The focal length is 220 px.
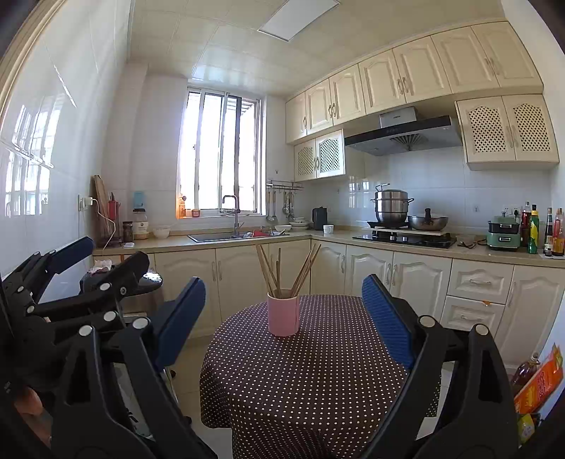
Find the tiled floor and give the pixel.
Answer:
(184, 353)

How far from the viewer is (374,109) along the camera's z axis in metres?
1.45

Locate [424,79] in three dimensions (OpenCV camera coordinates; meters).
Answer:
(0.984, -0.976, 1.052)

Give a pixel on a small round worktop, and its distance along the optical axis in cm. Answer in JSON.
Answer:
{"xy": [318, 381], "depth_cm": 32.4}

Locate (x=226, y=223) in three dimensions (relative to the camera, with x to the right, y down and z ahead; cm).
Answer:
(-55.2, 4.7, 206.3)

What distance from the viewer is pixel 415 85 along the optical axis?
112.0 cm

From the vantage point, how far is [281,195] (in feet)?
8.00

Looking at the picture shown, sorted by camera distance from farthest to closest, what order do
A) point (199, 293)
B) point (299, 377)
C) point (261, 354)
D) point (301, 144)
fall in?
point (301, 144), point (261, 354), point (299, 377), point (199, 293)

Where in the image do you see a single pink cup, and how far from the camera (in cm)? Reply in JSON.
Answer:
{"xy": [283, 315], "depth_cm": 49.9}

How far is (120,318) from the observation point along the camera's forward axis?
7.4 centimetres

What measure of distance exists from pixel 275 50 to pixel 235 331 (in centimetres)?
197.6

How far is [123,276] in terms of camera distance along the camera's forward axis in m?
0.11

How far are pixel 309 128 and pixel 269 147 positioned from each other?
0.50 m

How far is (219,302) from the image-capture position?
1.45 meters

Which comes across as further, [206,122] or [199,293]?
[206,122]

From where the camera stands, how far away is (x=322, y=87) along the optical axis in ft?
6.23

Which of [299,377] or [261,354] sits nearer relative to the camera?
[299,377]

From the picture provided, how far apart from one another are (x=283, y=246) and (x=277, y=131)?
140.7 cm

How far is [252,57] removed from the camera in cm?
154.1

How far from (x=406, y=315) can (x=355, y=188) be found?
2.27 m
